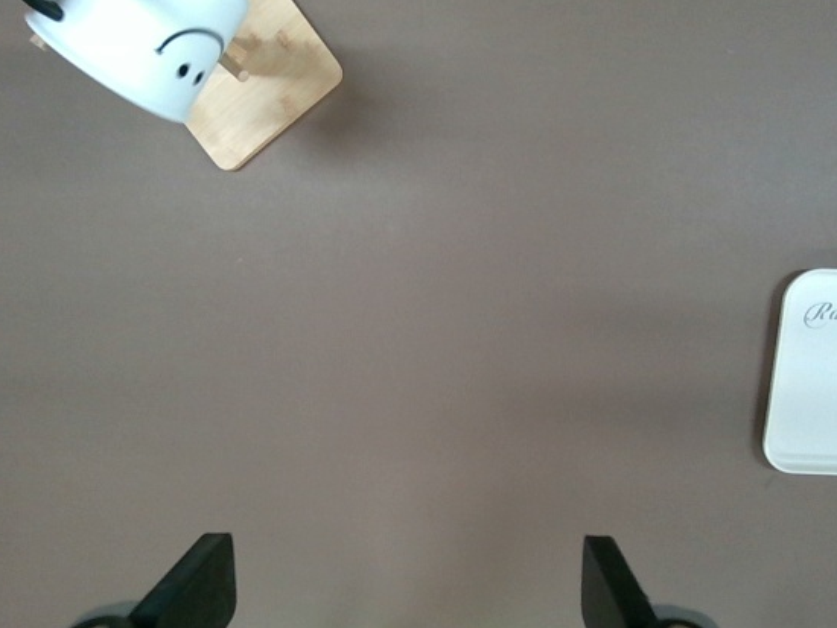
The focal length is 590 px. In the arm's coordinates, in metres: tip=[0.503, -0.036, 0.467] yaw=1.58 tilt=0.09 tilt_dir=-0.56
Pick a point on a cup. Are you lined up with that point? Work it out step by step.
Cup: at (146, 41)
Going straight down, the gripper lands at: (457, 331)
Error right in the picture ≈ -0.155 m
Error up in the picture ≈ 0.200 m
Picture right, in the arm's axes = (cos(yaw), sin(yaw)) = (cos(1.58), sin(1.58)) = (-0.009, 1.000)
Picture up, in the arm's axes = (-sin(yaw), cos(yaw)) = (-1.000, -0.009)
Move = error right × picture right + error up × picture up = -0.155 × (-0.009, 1.000) + 0.200 × (-1.000, -0.009) = (-0.199, -0.157) m
Goal = tip + move = (0.503, -0.036) + (-0.199, -0.157) = (0.304, -0.193) m
Distance to move = √((-0.199)² + (-0.157)²) = 0.253 m
Lined up (within 0.02 m)? 0.253 ≥ 0.02, so no
